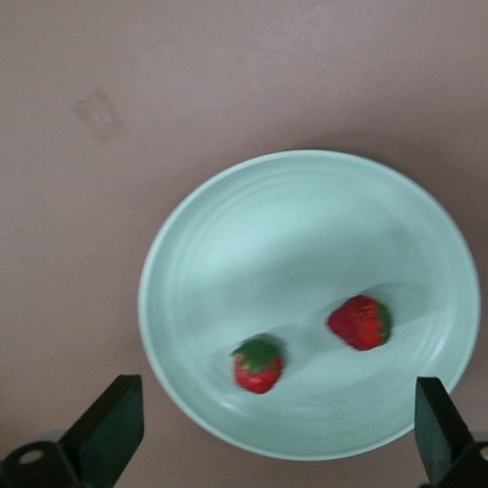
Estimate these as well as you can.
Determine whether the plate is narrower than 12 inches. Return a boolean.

True

